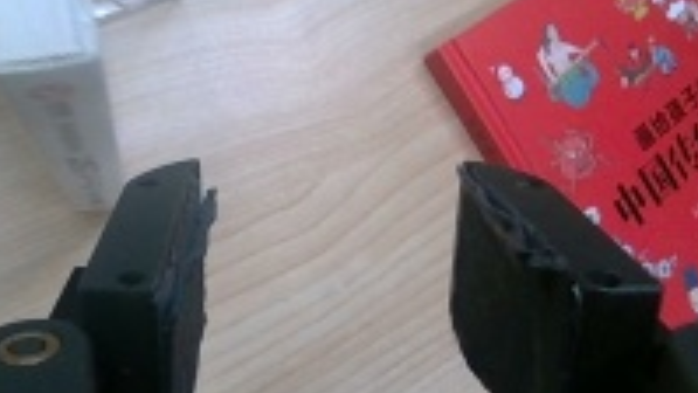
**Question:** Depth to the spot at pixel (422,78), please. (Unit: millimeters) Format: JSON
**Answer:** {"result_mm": 290}

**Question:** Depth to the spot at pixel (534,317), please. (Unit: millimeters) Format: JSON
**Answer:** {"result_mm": 86}

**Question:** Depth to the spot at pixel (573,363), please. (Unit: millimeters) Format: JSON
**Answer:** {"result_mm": 78}

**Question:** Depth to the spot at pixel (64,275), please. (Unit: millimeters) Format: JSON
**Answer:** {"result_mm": 217}

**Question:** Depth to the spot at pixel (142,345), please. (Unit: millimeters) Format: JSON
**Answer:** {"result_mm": 76}

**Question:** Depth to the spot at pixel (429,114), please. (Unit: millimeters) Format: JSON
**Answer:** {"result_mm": 288}

